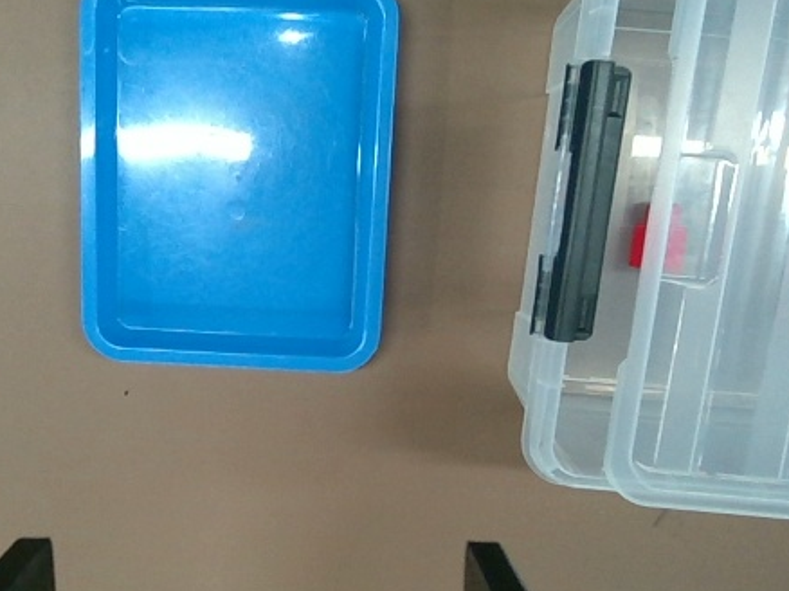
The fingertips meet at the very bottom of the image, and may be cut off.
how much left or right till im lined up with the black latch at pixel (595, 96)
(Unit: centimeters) 19 centimeters right.
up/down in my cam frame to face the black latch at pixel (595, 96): Up.
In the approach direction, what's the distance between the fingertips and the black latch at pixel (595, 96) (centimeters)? 29 centimeters.
